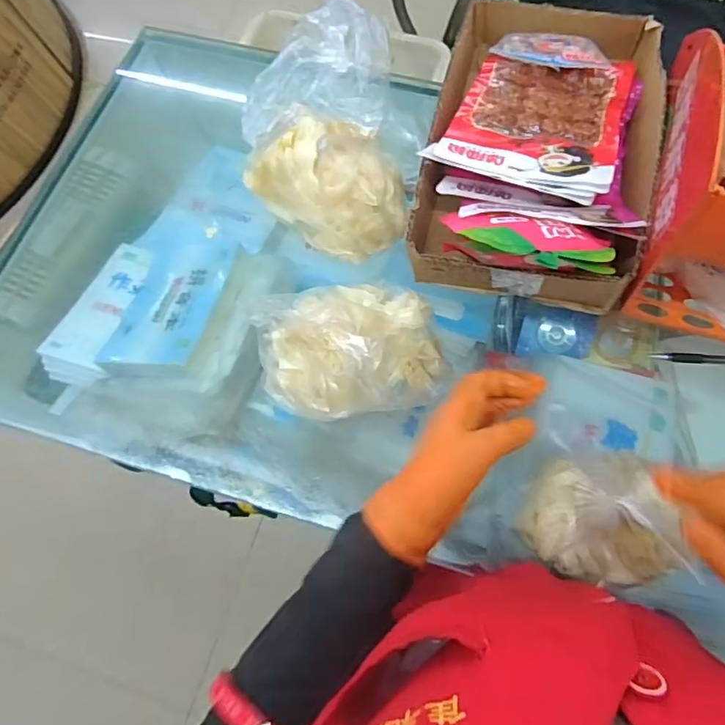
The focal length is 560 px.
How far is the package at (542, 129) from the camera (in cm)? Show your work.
Endpoints: (431, 144), (607, 192)
Real span ≈ 19.5 cm
Span in pixels = √((607 − 431)² + (192 − 144)²) = 182 px
Distance from the camera = focal length × real span ÷ span in pixels = 560 × 19.5 ÷ 182 = 60.0 cm
